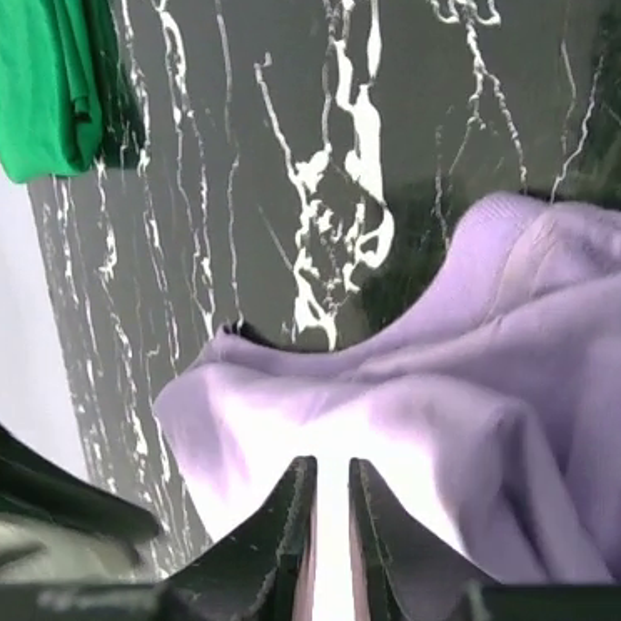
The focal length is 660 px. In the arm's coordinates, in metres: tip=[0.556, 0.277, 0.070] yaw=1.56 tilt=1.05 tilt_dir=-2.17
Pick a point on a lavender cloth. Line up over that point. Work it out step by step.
Lavender cloth: pixel (508, 406)
Going straight down, the gripper lands at: (400, 445)
Offset right in the image ≈ 0.024 m
Offset up in the image ≈ 0.016 m
Image right, in the arm's axes = (cos(yaw), sin(yaw)) = (cos(1.56), sin(1.56)) = (0.011, 1.000)
Image up, in the arm's axes = (-sin(yaw), cos(yaw)) = (-1.000, 0.011)
Move = offset right × image right + offset up × image up = 0.024 × (0.011, 1.000) + 0.016 × (-1.000, 0.011) = (-0.016, 0.024) m
New position = tip + move = (0.556, 0.277) + (-0.016, 0.024) = (0.540, 0.301) m
Distance to move = √((-0.016)² + 0.024²) = 0.029 m
Already lined up (within 0.02 m)? 0.029 ≥ 0.02, so no
